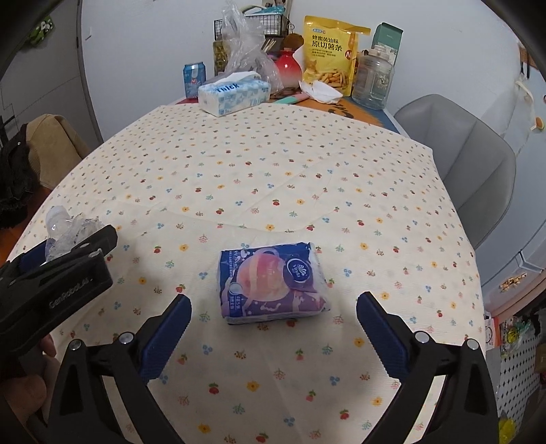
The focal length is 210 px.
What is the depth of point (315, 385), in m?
0.111
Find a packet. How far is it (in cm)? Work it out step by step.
Position in the image: (277, 281)
Edges: (219, 288), (324, 277)
Size in the image = sqrt((324 - 219)^2 + (288 - 277)^2) = 106 px
Physical size ≈ 7.4 cm
Distance = focal length * physical size / size in the image = 210 * 7.4 / 106 = 14.7 cm
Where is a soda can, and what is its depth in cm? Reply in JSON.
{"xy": [194, 71], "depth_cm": 41.8}
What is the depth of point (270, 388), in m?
0.109
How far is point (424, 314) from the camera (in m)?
0.141
